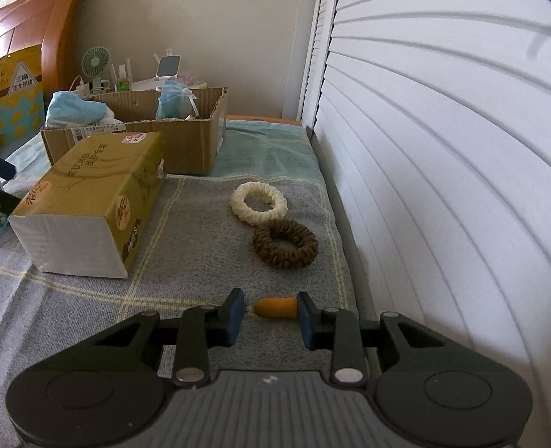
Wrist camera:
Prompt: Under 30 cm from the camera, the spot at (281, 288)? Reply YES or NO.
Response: YES

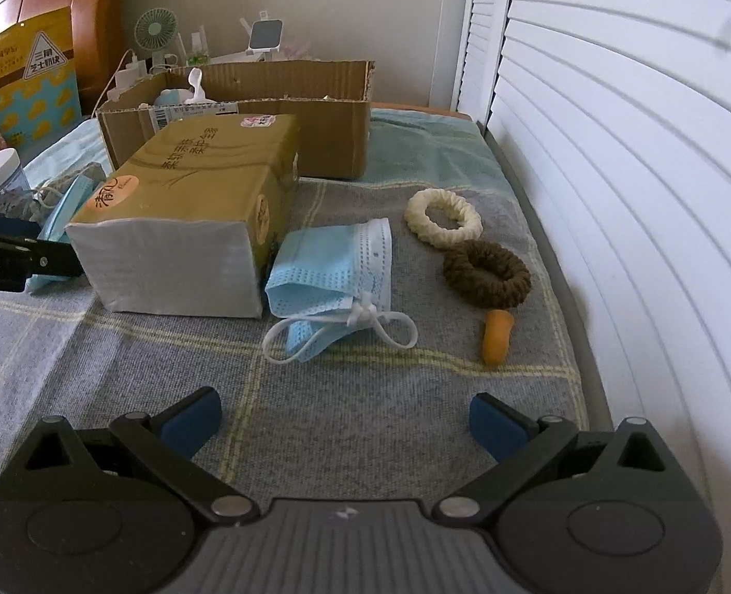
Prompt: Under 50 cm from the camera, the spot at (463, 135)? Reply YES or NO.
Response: YES

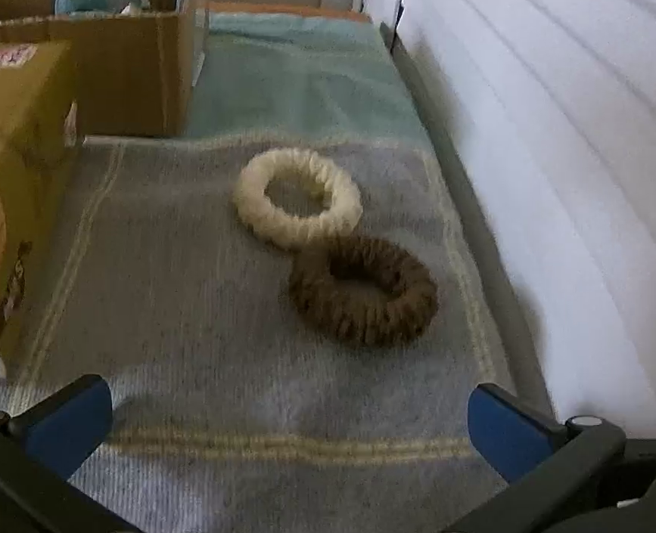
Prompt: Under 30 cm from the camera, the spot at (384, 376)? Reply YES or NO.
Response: YES

